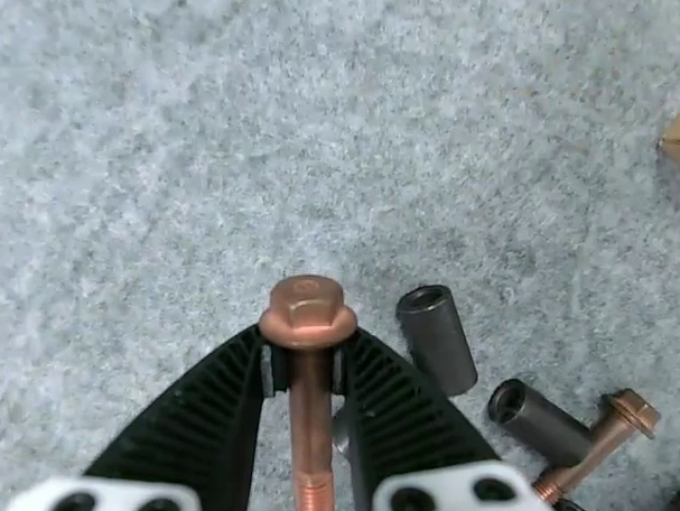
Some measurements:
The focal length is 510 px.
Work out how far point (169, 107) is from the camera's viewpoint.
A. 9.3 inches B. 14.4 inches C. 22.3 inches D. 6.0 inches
D
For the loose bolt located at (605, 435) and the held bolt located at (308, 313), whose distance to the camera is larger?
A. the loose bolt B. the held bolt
A
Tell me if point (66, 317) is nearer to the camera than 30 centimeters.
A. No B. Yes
B
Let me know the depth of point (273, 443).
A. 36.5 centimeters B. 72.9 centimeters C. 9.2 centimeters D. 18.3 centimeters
D
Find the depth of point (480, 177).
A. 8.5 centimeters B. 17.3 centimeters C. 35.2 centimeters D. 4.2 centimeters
B
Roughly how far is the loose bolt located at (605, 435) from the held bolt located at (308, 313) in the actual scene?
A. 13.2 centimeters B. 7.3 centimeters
A
